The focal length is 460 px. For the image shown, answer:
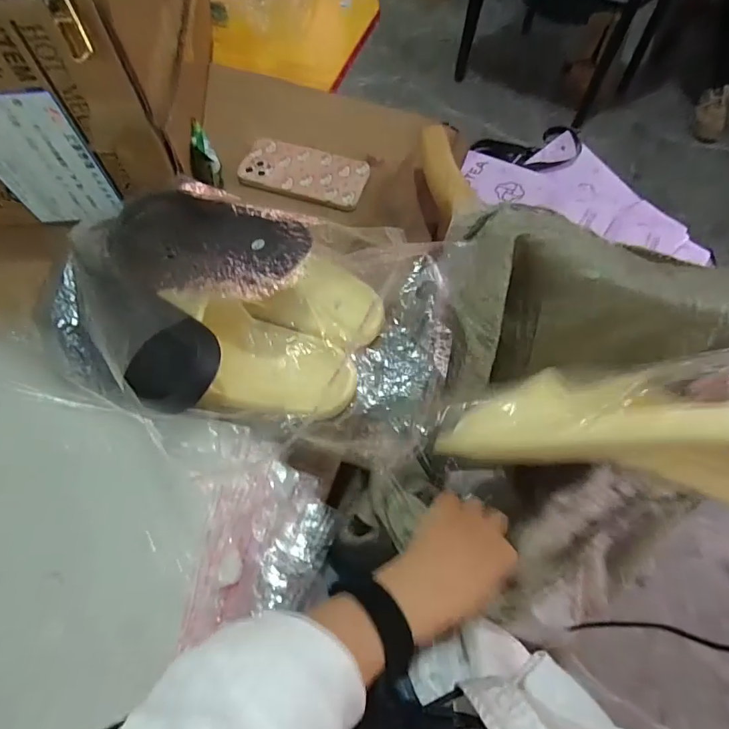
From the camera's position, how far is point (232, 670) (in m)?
0.237

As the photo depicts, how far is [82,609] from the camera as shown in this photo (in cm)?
36.2

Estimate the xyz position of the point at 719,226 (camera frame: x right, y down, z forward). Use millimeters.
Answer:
(1045, -408, 1352)

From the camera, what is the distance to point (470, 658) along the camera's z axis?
37.1 cm

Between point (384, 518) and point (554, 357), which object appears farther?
point (554, 357)

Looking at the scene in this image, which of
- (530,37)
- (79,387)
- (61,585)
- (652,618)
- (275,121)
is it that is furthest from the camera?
(530,37)

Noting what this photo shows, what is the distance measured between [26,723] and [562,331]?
554 mm

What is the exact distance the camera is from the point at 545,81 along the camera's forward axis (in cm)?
171.9

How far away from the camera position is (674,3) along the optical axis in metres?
1.481

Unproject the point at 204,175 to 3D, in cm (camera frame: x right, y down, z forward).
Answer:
(-19.2, -22.6, 54.6)

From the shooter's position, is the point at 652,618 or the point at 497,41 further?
the point at 497,41

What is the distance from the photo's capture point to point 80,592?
0.367 meters

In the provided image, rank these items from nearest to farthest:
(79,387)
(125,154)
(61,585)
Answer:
(61,585)
(79,387)
(125,154)

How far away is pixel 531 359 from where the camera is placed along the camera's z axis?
0.513 m

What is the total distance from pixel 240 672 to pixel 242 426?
0.202 metres

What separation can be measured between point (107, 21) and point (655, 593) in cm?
125.5

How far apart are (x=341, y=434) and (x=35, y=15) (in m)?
0.423

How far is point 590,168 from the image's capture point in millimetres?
745

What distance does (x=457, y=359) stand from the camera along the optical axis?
0.499m

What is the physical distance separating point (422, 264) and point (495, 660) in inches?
13.05

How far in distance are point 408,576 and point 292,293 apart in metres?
0.298

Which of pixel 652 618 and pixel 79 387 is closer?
pixel 79 387

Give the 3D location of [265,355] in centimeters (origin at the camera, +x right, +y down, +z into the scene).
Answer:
(-10.1, -1.0, 46.5)
